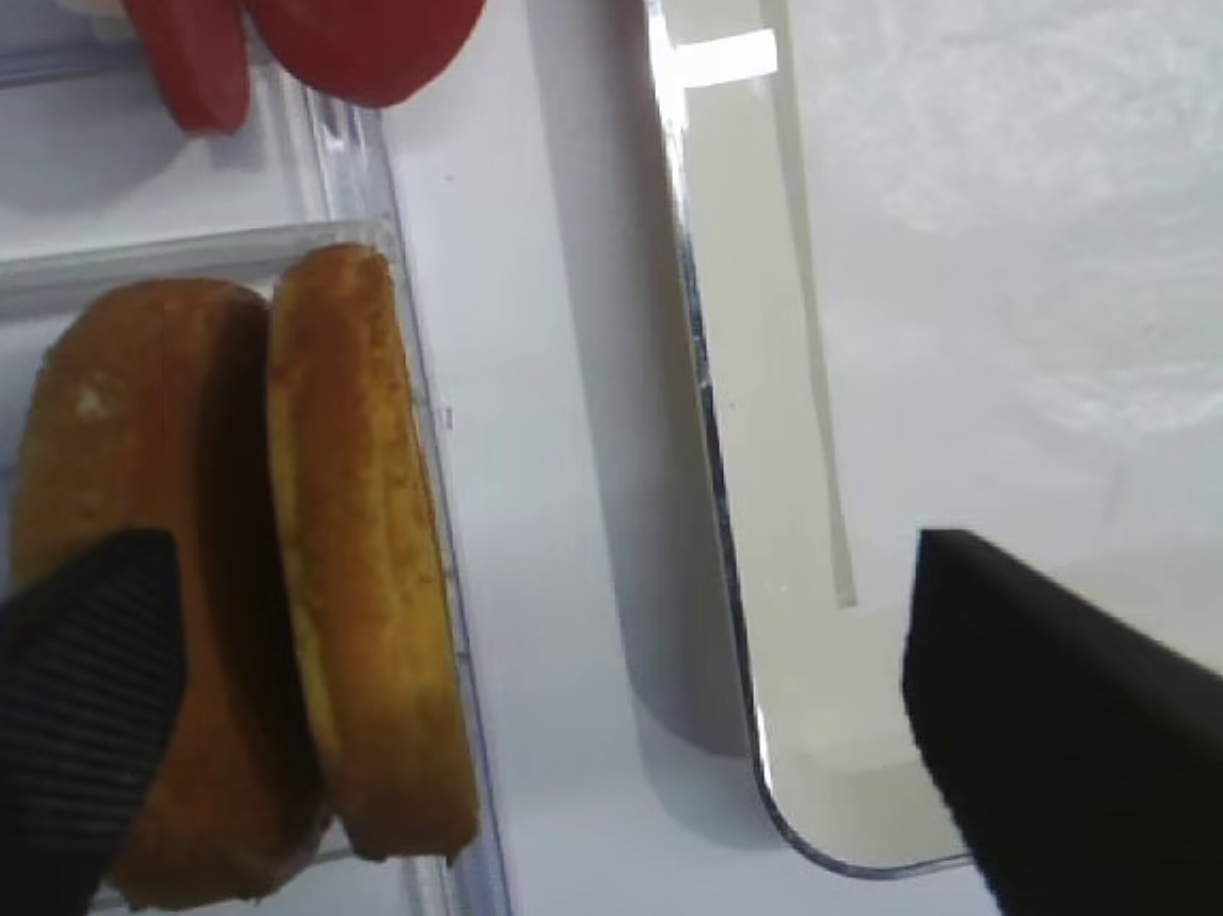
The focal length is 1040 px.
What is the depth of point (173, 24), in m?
0.15
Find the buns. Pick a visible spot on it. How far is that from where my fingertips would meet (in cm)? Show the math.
Where the fingertips would meet: pixel (551, 604), depth ≈ 12.1 cm
Buns: pixel (359, 583), depth ≈ 11.9 cm
Ahead = object depth - fingertip depth = 11.9 - 12.1 = -0.2 cm
Right of the fingertips ≈ -2.2 cm
Down from the fingertips ≈ -0.3 cm
Total distance = √(ahead² + right² + down²) = √((-0.2)² + (-2.2)² + (-0.3)²) = 2.2 cm
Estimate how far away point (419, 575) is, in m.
0.12
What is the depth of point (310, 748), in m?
0.14
